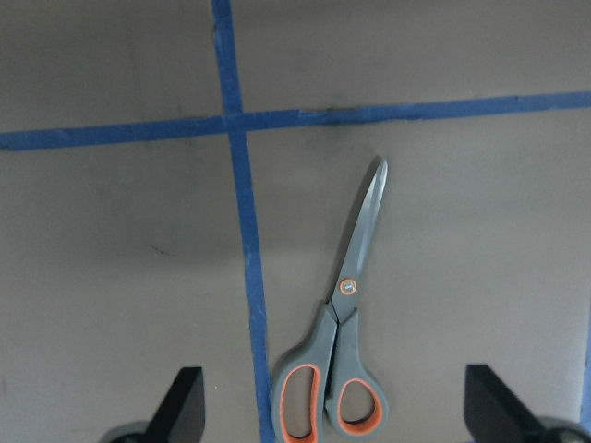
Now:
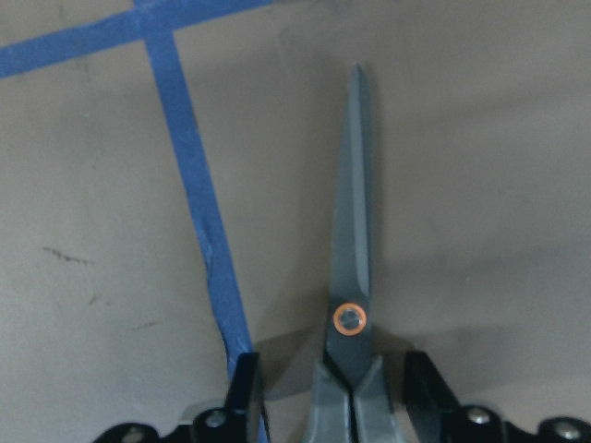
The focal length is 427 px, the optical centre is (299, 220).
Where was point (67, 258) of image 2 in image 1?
[161, 252]
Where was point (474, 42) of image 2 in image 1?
[406, 164]
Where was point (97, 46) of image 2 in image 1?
[199, 132]
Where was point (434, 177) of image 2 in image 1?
[376, 230]
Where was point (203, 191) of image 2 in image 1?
[250, 223]
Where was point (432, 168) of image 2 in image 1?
[375, 225]
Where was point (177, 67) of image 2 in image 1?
[245, 152]
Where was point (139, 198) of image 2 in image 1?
[212, 222]
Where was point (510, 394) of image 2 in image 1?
[396, 343]
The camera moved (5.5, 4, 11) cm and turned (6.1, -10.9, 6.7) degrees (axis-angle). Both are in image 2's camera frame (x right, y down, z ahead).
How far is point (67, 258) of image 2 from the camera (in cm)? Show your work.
Same point in image 1: (161, 252)
Lens distortion: small
Corrected for the turn = (161, 252) rotated by (-6.1, 10.9, -6.7) degrees = (252, 307)
Parallax in x = 252 − 67 = 185 px
Pixels from centre = 252 − 299 = -47 px
Depth = (focal length × move right − pixels from centre × move ahead) / parallax = (427 × 5.5 − (-47) × 11) / 185 = (2348.5 − (-517)) / 185 = 2865.5 / 185 = 15.5 cm
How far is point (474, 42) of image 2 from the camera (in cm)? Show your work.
Same point in image 1: (406, 164)
Lens distortion: small
Corrected for the turn = (406, 164) rotated by (-6.1, 10.9, -6.7) degrees = (491, 190)
Parallax in y = 190 − 42 = 148 px
Pixels from centre = 190 − 220 = -30 px
Depth = (focal length × move down − pixels from centre × move ahead) / parallax = (427 × 4 − (-30) × 11) / 148 = (1708 − (-330)) / 148 = 2038 / 148 = 13.8 cm
